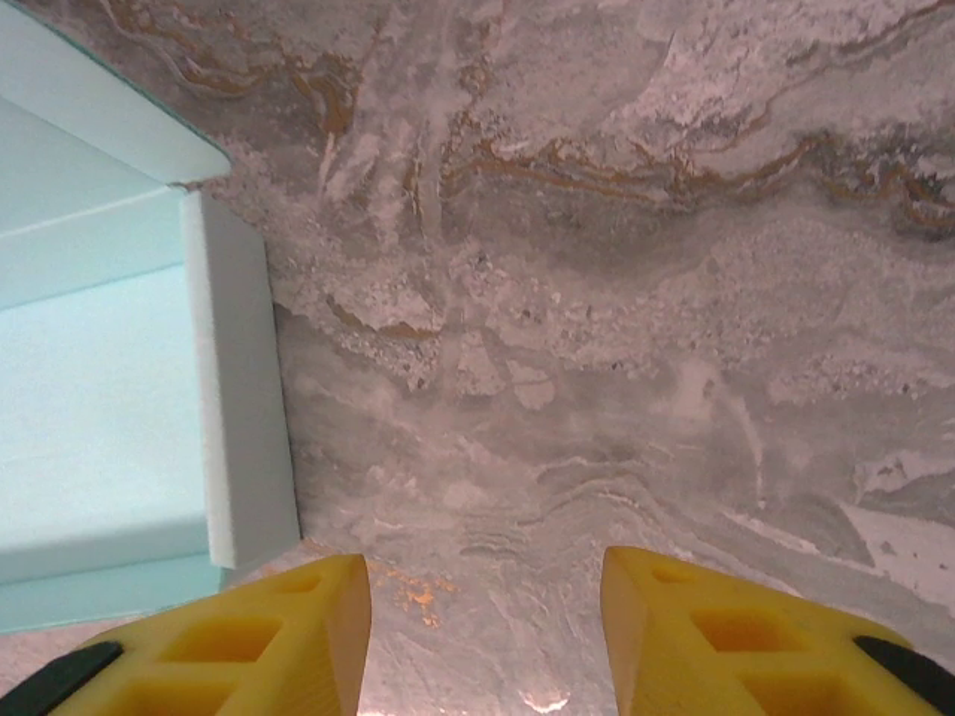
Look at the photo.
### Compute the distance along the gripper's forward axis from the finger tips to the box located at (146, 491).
8.7 cm forward.

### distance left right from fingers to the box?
About 11.2 cm to the left.

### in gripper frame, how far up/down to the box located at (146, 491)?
It's 5.0 cm down in the gripper's frame.

